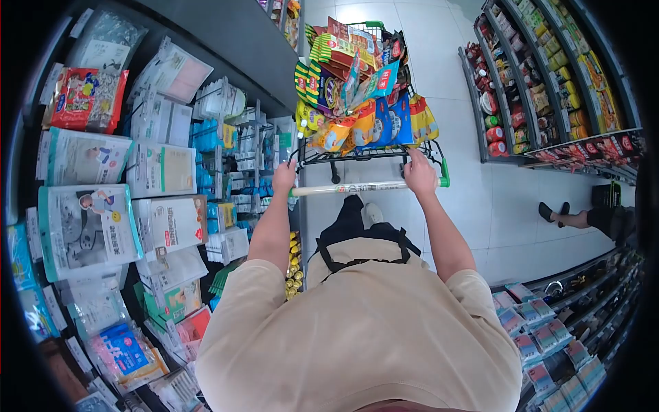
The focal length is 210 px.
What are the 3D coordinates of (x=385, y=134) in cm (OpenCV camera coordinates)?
(18.1, -23.6, 66.0)

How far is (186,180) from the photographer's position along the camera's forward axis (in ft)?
2.137

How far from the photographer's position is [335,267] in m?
0.514

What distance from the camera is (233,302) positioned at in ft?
0.798

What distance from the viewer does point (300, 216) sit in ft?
4.941

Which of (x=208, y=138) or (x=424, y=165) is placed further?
(x=208, y=138)

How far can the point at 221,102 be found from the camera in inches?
31.26

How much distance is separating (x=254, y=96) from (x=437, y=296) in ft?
3.832

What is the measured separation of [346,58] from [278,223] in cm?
64.7

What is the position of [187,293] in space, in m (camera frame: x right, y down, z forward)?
(-0.581, 0.357, 0.658)

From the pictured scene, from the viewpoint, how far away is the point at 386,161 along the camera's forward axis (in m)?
1.490

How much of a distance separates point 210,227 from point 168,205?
0.977 ft

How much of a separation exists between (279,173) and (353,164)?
93.8 centimetres

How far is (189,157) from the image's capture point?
67.2 cm

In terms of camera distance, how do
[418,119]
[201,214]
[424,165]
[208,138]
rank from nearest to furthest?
1. [424,165]
2. [418,119]
3. [201,214]
4. [208,138]

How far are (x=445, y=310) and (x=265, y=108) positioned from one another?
133.3cm

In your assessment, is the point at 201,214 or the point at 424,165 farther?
the point at 201,214

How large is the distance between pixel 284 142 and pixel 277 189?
0.944 meters

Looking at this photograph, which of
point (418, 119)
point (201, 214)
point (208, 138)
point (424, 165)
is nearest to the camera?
point (424, 165)

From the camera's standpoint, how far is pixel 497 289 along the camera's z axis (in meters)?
1.332

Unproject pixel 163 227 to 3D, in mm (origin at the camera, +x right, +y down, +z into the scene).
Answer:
(-549, 72, 528)

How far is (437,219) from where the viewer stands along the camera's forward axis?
0.456 m
